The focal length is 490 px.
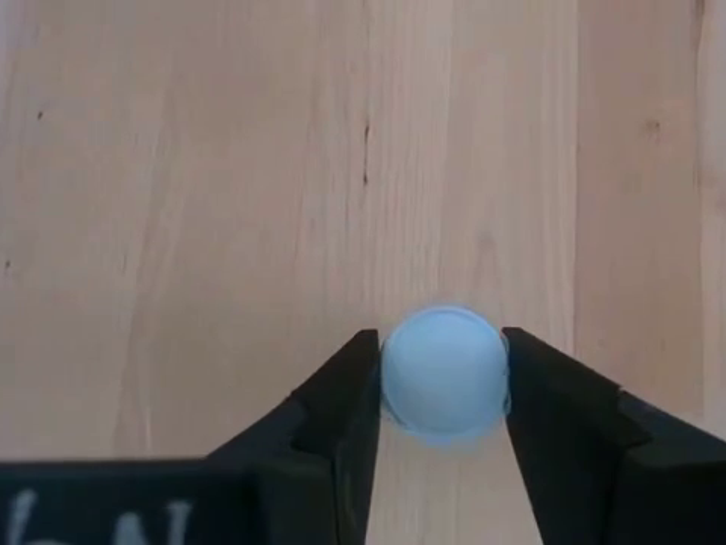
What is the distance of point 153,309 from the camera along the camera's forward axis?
156 millimetres

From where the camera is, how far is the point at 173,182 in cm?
16.2

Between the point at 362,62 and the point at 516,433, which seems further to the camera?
the point at 362,62

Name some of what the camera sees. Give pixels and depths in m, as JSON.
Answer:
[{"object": "pale bottle", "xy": [445, 376], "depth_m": 0.094}]

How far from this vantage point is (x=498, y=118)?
0.550 feet

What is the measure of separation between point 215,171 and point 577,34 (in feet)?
0.452

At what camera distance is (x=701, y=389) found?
0.156 m

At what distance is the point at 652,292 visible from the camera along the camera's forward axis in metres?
0.161

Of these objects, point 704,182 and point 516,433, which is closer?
point 516,433

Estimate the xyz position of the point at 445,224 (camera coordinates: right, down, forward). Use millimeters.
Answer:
(28, -16, 162)

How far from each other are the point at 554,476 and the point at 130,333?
129 mm

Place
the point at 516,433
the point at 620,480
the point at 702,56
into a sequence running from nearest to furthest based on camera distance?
the point at 620,480
the point at 516,433
the point at 702,56

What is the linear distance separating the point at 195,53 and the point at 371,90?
60mm

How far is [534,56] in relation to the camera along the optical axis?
0.562 ft

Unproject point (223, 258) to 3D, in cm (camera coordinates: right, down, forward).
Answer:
(-4.4, -0.5, 15.9)

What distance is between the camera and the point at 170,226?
0.525 ft

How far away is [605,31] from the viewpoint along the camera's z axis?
0.174m
